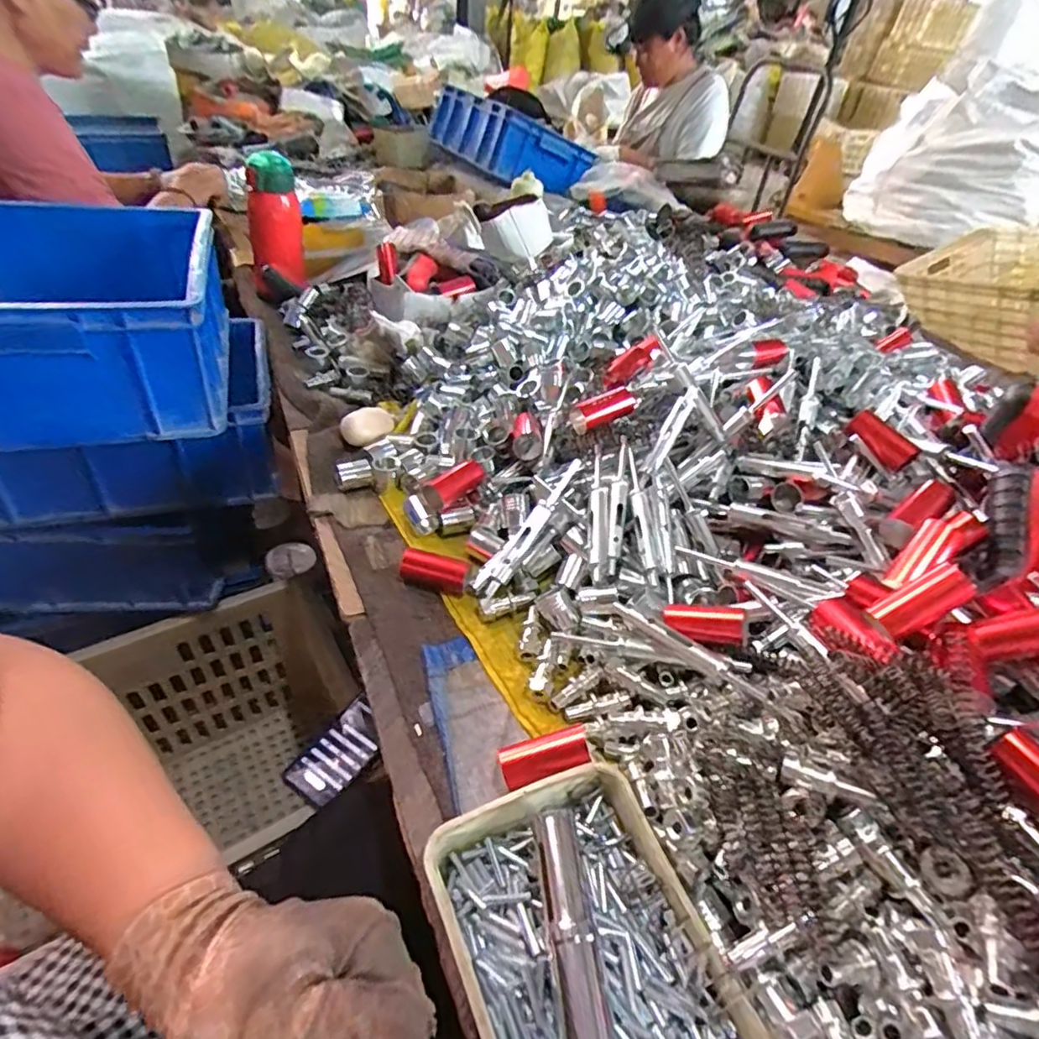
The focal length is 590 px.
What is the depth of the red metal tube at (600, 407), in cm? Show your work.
Opposite edges: (570, 422), (636, 396)
Real size ≈ 7.3 cm
Apparent size = √((636 − 570)² + (422 − 396)²) = 71 px
Depth = focal length × real size ÷ apparent size = 590 × 7.3 ÷ 71 = 60.7 cm
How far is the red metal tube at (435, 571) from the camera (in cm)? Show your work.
Opposite edges: (399, 563), (468, 580)
Real size ≈ 6.5 cm
Apparent size = √((468 − 399)² + (580 − 563)²) = 71 px
Depth = focal length × real size ÷ apparent size = 590 × 6.5 ÷ 71 = 54.0 cm
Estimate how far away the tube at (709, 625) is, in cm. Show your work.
Opposite edges: (663, 622), (746, 626)
Real size ≈ 6.7 cm
Apparent size = √((746 − 663)² + (626 − 622)²) = 83 px
Depth = focal length × real size ÷ apparent size = 590 × 6.7 ÷ 83 = 47.6 cm
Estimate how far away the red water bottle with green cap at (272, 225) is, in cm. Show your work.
Opposite edges: (268, 149), (280, 300)
Real size ≈ 23.8 cm
Apparent size = √((280 − 268)² + (300 − 149)²) = 151 px
Depth = focal length × real size ÷ apparent size = 590 × 23.8 ÷ 151 = 93.0 cm
